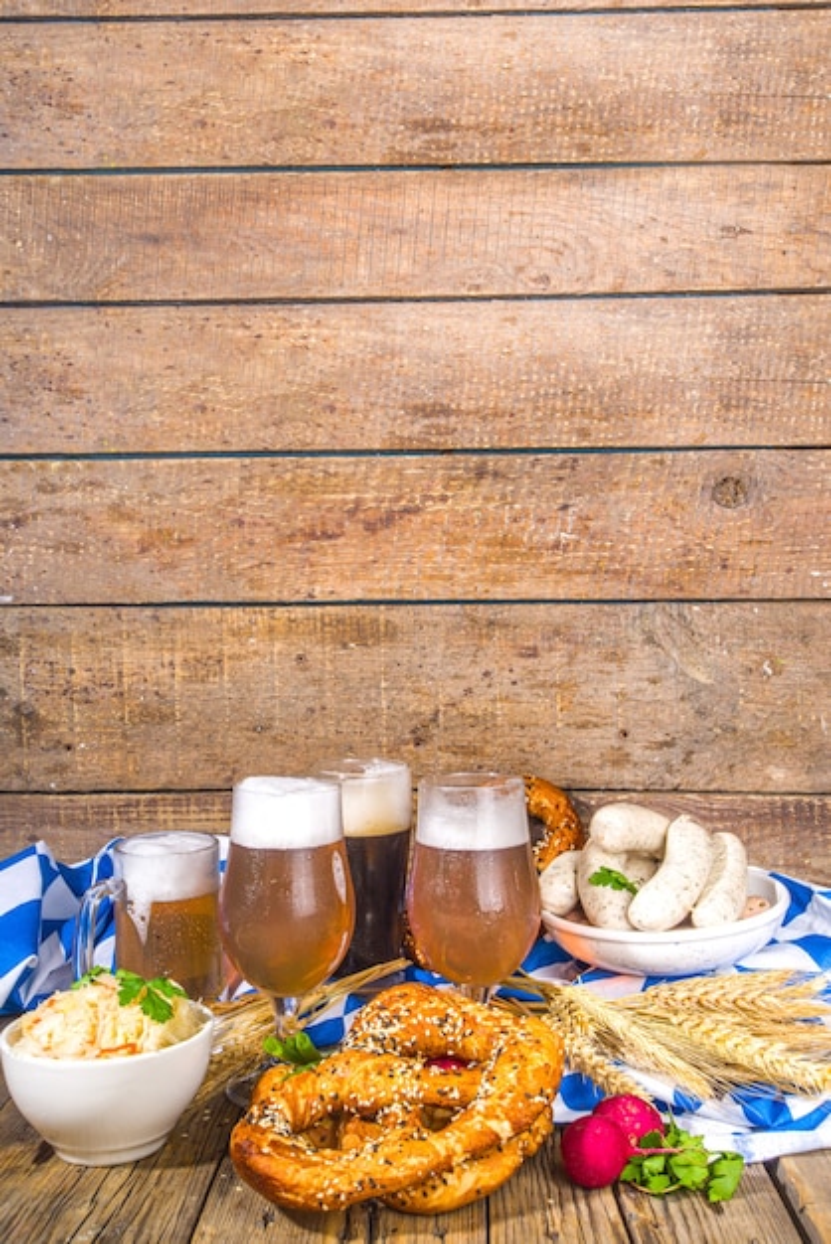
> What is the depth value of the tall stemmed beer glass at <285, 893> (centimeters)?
99.6
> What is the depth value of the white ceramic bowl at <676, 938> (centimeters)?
107.1
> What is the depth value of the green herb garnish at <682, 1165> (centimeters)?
90.5
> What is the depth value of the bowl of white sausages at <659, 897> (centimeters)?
108.3
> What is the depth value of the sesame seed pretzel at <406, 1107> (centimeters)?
91.2
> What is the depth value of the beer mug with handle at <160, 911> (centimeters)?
106.8
